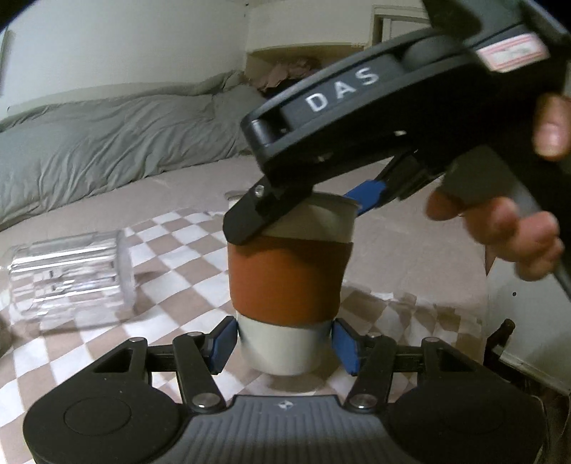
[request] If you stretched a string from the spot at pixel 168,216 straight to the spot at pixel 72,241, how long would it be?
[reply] 21.2 centimeters
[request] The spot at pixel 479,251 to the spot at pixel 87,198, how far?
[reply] 110.6 centimeters
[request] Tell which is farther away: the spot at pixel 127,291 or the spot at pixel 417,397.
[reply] The spot at pixel 127,291
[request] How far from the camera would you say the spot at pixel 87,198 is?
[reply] 66.4 centimeters
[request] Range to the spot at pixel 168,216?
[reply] 38.3 centimeters
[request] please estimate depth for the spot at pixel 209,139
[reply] 100.9 centimeters
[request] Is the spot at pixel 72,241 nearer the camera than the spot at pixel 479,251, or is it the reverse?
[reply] The spot at pixel 72,241
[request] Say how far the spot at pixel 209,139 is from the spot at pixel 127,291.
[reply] 98.3 centimeters
